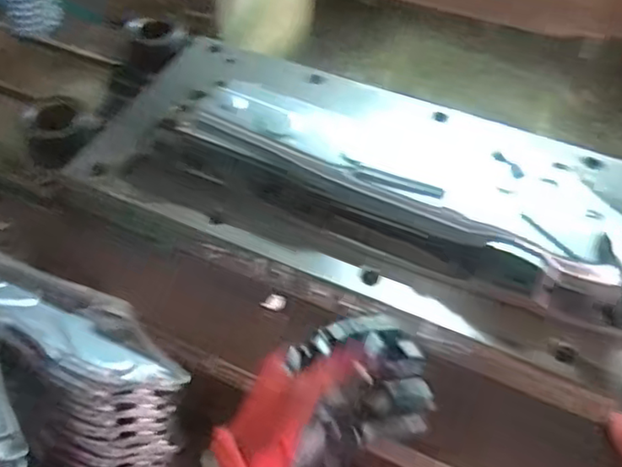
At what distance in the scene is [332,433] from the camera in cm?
41.0

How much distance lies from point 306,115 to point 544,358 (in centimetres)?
31.4

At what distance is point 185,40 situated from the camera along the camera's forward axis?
77.0cm

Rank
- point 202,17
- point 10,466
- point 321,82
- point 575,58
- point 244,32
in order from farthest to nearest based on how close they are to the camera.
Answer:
1. point 575,58
2. point 244,32
3. point 202,17
4. point 321,82
5. point 10,466

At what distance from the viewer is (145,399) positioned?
50.2cm

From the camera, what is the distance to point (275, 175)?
592mm

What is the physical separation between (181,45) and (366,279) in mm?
396

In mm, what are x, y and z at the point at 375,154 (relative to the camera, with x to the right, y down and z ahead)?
(61, -77, 627)

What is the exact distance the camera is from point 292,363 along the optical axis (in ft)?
1.365

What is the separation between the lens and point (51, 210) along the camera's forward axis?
0.640 metres

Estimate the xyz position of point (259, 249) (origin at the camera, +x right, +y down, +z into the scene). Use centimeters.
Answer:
(-4.8, 1.4, 58.8)

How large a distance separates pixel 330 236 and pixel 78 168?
0.269m

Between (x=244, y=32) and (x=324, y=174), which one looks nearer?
(x=324, y=174)

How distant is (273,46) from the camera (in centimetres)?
136.9

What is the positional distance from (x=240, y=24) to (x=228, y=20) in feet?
0.154

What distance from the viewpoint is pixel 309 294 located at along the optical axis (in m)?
0.584

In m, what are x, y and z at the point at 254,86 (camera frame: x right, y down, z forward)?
(-0.062, -0.161, 0.687)

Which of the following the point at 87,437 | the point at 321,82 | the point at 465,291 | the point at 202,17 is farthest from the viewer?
the point at 202,17

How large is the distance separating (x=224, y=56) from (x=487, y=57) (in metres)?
0.966

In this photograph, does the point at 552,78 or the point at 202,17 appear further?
the point at 552,78

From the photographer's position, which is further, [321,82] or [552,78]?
[552,78]

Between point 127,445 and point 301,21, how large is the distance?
115.9cm

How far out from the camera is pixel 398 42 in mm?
1554
